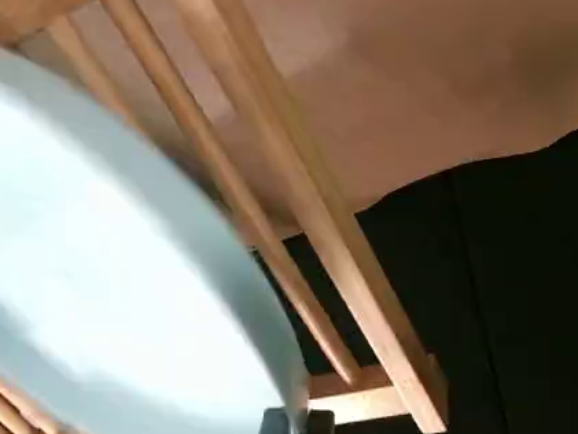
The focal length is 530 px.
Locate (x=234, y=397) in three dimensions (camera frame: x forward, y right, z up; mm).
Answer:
(171, -18, -59)

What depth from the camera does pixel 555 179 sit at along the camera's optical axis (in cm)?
60.6

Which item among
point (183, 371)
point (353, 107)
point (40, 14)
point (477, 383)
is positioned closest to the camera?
point (40, 14)

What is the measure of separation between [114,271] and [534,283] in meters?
0.545

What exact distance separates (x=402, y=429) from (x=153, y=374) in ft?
1.724

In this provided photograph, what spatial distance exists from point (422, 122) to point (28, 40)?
429 mm

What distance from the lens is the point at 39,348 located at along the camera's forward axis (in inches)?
8.31

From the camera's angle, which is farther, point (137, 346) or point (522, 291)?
point (522, 291)

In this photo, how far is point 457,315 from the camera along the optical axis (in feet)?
2.083

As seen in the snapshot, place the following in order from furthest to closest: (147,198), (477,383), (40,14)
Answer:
(477,383)
(40,14)
(147,198)

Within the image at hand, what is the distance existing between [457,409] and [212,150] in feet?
1.807

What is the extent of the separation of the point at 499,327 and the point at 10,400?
0.506 m

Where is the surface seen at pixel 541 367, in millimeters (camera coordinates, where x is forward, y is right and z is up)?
(562, 282, -167)

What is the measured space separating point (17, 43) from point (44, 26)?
1.0cm

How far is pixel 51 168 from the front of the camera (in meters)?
0.147

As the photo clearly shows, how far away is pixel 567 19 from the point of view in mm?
412

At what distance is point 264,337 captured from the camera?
0.432 ft

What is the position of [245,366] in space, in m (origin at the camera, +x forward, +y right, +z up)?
(0.158, -0.013, -0.045)

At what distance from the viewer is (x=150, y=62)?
0.509 feet

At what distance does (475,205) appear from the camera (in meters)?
0.657

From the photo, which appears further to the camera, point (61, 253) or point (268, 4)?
point (268, 4)

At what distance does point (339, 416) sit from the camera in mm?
210

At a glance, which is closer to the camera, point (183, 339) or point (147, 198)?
point (147, 198)
